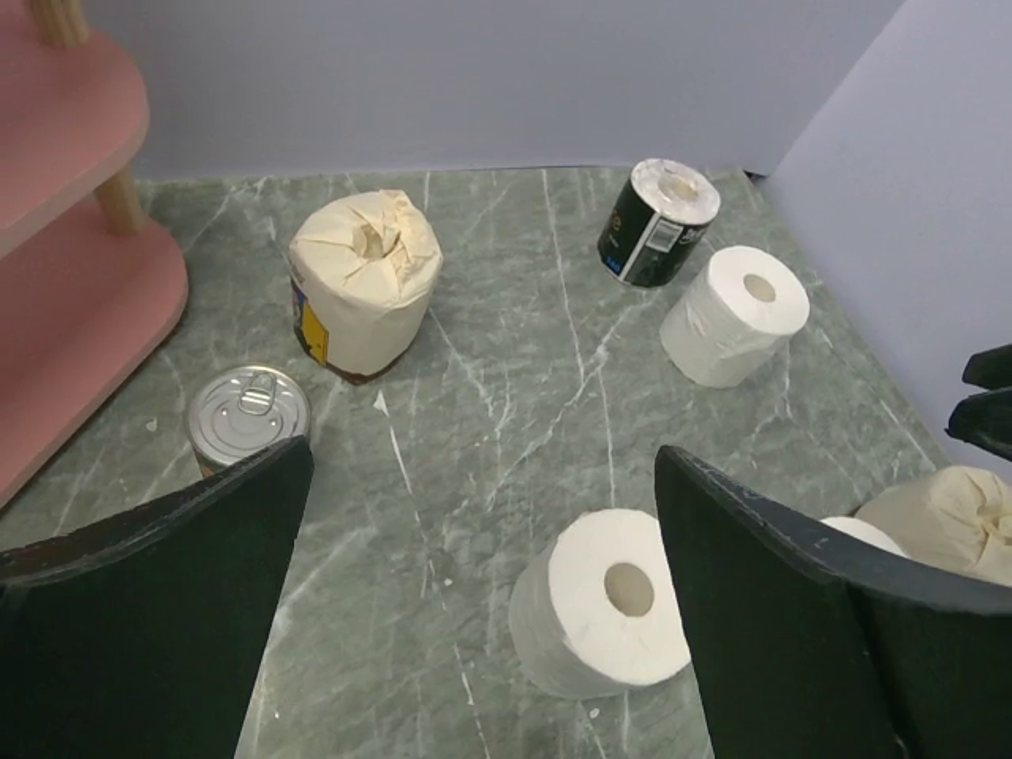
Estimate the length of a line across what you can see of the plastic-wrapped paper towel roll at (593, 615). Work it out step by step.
True size ≈ 10.5 cm
Edge pixels: (572, 525), (612, 693)
Apparent size = √((612 − 572)² + (693 − 525)²) = 173 px
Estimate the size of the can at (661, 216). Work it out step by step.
True size ≈ 13.6 cm
Edge pixels: (626, 282), (688, 167)
Apparent size = √((688 − 626)² + (282 − 167)²) = 131 px
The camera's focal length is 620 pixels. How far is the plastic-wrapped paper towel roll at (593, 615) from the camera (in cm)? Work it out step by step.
Distance from the camera = focal length × true size / apparent size = 620 × 10.5 / 173 = 37.6 cm
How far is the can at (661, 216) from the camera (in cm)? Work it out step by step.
Distance from the camera = focal length × true size / apparent size = 620 × 13.6 / 131 = 64.4 cm
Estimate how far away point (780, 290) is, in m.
0.61
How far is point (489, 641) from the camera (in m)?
0.46
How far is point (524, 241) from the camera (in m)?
0.69
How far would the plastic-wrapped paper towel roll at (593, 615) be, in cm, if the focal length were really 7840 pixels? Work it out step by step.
Distance from the camera = focal length × true size / apparent size = 7840 × 10.5 / 173 = 475.8 cm
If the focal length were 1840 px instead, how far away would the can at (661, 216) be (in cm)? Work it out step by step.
Distance from the camera = focal length × true size / apparent size = 1840 × 13.6 / 131 = 191.0 cm
